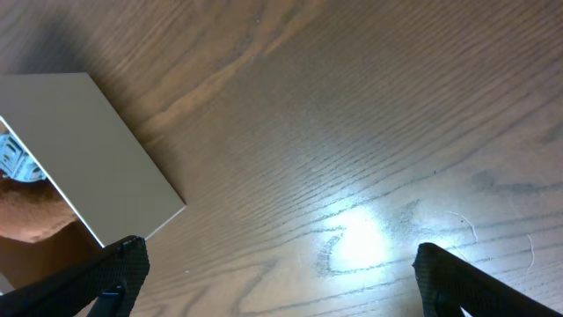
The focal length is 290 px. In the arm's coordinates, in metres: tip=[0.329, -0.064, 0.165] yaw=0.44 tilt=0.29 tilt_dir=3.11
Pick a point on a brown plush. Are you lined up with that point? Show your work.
Brown plush: pixel (36, 211)
Where the gripper would land: (330, 139)
Gap right in the picture ≈ -0.299 m
Gap up in the picture ≈ -0.084 m
Picture right, in the arm's axes = (cos(yaw), sin(yaw)) = (cos(0.44), sin(0.44)) = (0.905, 0.426)
Picture up, in the arm's axes = (-sin(yaw), cos(yaw)) = (-0.426, 0.905)
Move = gap right × picture right + gap up × picture up = -0.299 × (0.905, 0.426) + (-0.084) × (-0.426, 0.905) = (-0.235, -0.203) m
Target = tip + move = (0.329, -0.064) + (-0.235, -0.203) = (0.094, -0.267) m
Length of the move = √((-0.235)² + (-0.203)²) = 0.311 m
Lined up (within 0.02 m)? 0.311 ≥ 0.02, so no
